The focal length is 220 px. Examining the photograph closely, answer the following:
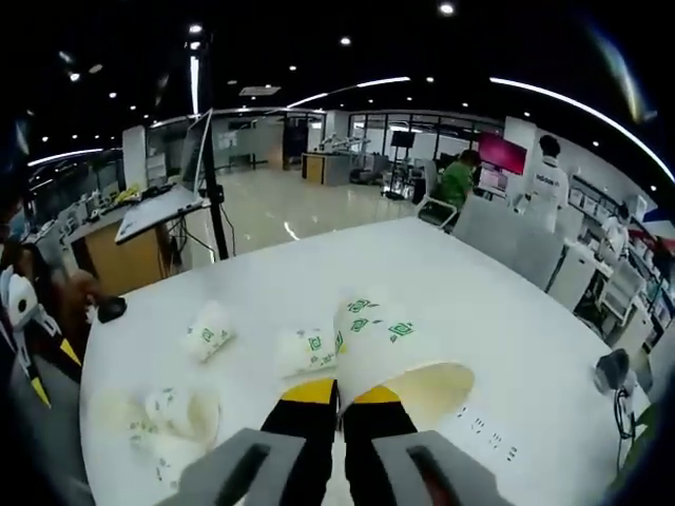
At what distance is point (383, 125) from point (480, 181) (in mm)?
4024

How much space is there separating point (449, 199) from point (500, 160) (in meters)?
0.976

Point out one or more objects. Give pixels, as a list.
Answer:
- held cup [385, 349]

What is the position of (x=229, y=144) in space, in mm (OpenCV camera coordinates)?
(-3018, -3436, 4858)

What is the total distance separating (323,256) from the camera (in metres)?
0.577

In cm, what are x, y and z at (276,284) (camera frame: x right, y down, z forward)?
(-13.5, 3.2, 46.7)

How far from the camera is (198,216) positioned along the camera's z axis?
2845 mm

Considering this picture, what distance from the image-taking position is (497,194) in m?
1.930

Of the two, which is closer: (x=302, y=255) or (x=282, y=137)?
(x=302, y=255)

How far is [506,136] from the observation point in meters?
2.555

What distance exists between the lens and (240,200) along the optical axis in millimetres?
3552

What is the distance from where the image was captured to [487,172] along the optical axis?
1.921 m

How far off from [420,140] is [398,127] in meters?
0.760

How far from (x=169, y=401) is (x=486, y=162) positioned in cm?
278.2

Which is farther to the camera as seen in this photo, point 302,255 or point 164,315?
point 302,255

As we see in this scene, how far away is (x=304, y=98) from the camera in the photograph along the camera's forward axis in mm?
4544

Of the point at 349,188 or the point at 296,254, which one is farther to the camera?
the point at 349,188

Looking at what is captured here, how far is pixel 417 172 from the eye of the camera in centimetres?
403.1
